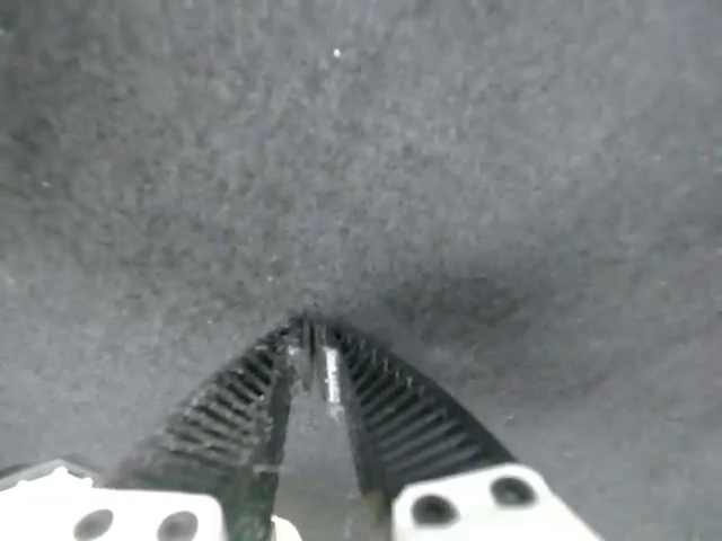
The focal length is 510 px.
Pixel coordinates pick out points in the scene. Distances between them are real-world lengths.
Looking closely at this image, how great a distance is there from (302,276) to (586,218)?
57 mm

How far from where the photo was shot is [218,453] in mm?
87

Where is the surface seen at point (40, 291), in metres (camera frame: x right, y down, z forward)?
(-0.072, 0.006, 0.117)

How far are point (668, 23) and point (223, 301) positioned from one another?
0.319 ft

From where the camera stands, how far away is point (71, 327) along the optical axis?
0.12 metres

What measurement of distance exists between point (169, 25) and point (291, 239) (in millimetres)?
44

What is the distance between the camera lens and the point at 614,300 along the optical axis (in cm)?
10.6

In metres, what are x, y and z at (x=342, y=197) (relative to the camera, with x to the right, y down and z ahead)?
(-0.002, -0.013, 0.100)

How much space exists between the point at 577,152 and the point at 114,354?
11.2 centimetres

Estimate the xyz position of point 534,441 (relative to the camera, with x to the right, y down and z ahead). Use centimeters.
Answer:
(4.5, 4.5, 12.9)

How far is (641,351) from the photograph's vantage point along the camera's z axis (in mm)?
112

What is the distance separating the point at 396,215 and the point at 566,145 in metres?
0.03

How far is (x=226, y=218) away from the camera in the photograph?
10.4 cm

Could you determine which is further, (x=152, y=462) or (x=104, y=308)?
(x=104, y=308)

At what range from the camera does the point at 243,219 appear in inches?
4.08

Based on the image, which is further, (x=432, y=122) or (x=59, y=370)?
(x=59, y=370)

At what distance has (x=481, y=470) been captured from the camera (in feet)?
0.27

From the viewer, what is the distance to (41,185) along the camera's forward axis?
0.10 m

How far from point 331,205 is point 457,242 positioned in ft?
0.09

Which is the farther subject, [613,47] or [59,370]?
[59,370]

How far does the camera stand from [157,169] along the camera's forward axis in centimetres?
9.9
